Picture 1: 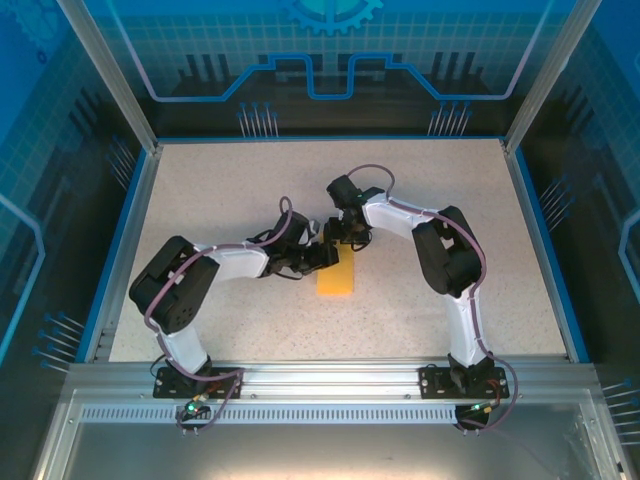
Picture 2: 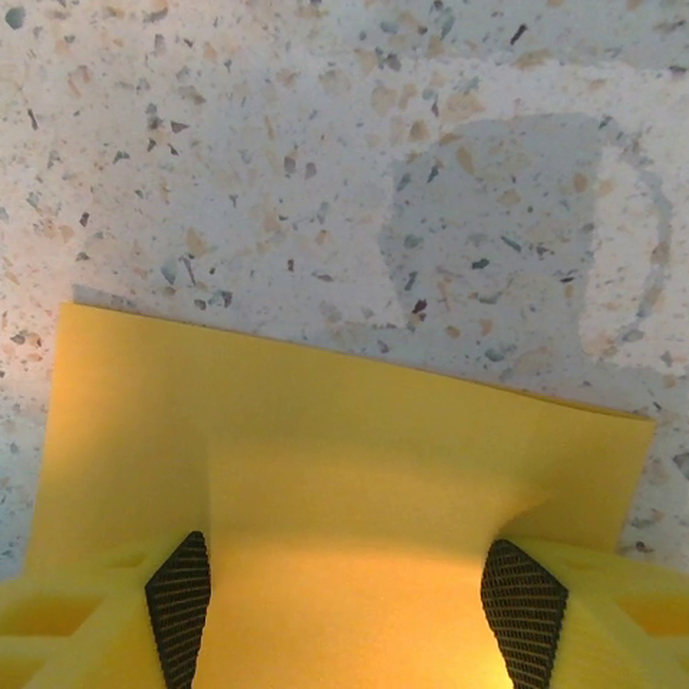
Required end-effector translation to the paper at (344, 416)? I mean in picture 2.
2mm left, 22mm up, 8mm forward
